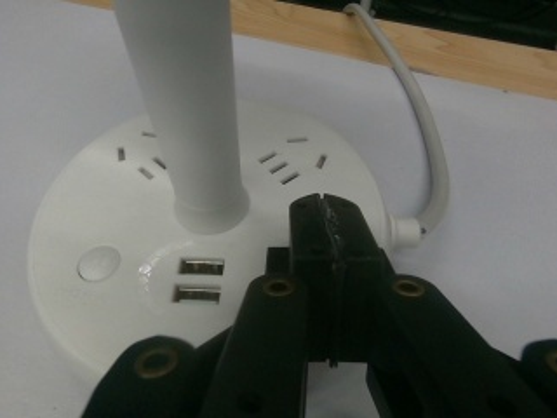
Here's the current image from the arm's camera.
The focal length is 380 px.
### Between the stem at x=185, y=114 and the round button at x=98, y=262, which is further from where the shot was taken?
The round button sits farther back.

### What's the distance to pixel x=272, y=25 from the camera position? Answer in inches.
About 11.8 inches from the camera.

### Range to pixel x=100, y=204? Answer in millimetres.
125 millimetres.

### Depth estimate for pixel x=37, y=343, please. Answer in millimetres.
Approximately 126 millimetres.

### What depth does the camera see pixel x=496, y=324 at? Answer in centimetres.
It's 13.3 centimetres away.

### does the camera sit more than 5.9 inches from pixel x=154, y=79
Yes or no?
No.

